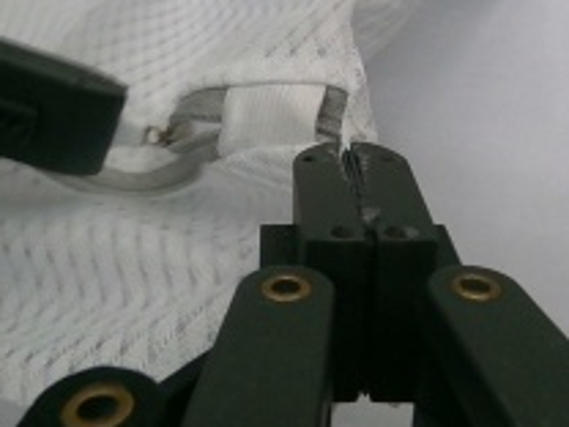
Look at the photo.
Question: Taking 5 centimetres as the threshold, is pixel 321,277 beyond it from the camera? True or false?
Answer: True.

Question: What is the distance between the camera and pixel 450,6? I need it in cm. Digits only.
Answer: 22.5

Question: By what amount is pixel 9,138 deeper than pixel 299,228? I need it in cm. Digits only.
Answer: 5.0

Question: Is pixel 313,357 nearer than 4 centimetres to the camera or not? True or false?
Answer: False.

